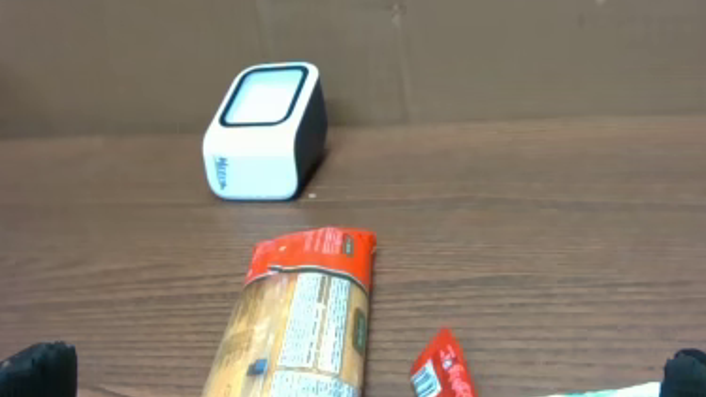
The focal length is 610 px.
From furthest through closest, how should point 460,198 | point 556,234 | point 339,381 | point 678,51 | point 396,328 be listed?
point 678,51
point 460,198
point 556,234
point 396,328
point 339,381

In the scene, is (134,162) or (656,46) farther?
(134,162)

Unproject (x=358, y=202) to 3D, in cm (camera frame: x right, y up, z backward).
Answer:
(0.6, -0.2, -52.0)

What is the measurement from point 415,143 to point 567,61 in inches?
6.58

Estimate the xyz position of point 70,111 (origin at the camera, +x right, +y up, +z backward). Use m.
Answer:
(-0.366, 0.114, -0.797)

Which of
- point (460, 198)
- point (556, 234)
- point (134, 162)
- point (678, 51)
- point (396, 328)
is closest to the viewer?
point (396, 328)

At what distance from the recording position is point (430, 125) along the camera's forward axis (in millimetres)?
640

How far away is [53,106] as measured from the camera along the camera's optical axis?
2.630 ft

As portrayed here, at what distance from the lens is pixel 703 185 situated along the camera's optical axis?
1.484ft

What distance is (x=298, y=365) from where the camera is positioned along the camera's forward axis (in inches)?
12.43

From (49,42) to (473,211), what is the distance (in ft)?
1.893

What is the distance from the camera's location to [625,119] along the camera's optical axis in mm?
570

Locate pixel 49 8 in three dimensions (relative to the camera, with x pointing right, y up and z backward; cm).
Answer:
(-36.1, 22.8, -72.2)

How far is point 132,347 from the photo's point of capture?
0.405m

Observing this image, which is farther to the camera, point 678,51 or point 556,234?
point 678,51

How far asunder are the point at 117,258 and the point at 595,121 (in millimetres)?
448

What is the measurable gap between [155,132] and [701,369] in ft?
2.427

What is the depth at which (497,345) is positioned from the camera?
351 mm

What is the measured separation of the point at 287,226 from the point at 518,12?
29.6 centimetres

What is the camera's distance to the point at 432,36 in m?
0.600

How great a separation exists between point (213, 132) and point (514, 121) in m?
0.294

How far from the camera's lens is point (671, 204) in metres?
0.438
